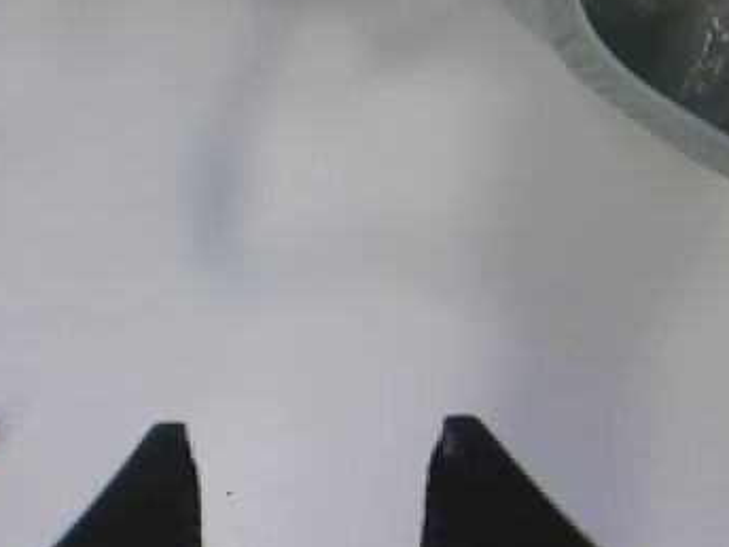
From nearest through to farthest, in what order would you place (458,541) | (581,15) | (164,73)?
(458,541) → (581,15) → (164,73)

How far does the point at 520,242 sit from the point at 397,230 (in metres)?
0.04

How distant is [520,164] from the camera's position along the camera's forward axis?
33.1cm

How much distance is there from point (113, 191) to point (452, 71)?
11.5 centimetres

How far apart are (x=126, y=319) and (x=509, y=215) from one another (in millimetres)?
128

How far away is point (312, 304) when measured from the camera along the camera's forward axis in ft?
1.10

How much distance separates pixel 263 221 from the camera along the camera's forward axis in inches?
13.05

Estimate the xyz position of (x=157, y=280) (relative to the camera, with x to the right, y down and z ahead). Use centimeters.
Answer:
(-6.7, 0.2, 33.3)

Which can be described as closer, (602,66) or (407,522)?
(602,66)

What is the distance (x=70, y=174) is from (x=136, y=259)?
3.4 cm

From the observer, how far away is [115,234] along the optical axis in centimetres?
33.1

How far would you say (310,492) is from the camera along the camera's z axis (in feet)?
1.11

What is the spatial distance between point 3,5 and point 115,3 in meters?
0.04

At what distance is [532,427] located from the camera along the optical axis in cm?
33.9

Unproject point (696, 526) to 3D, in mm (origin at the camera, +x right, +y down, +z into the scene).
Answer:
(105, 80, 342)

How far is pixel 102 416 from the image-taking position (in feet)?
1.10

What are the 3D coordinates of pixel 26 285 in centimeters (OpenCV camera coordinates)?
(-10.9, 0.4, 33.3)

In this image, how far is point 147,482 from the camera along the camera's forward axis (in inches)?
3.95

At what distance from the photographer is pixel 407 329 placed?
33.5 centimetres

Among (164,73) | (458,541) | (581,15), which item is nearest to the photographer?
(458,541)

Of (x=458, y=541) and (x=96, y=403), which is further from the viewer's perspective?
(x=96, y=403)

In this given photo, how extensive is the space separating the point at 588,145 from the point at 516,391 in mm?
81
